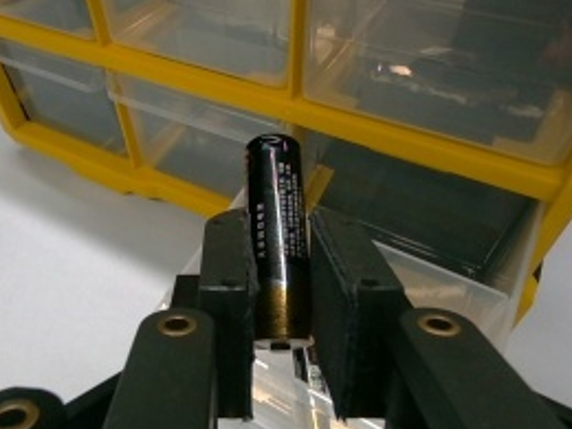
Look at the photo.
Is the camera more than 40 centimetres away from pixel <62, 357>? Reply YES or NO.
NO.
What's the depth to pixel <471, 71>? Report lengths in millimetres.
It's roughly 190 millimetres from the lens.
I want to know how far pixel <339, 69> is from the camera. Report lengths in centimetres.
It's 21.4 centimetres away.
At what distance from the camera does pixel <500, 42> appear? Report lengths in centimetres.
Depth: 17.8 centimetres.
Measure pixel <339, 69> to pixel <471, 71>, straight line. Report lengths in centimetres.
5.4 centimetres or so.
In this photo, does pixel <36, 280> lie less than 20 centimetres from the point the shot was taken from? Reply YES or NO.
NO.
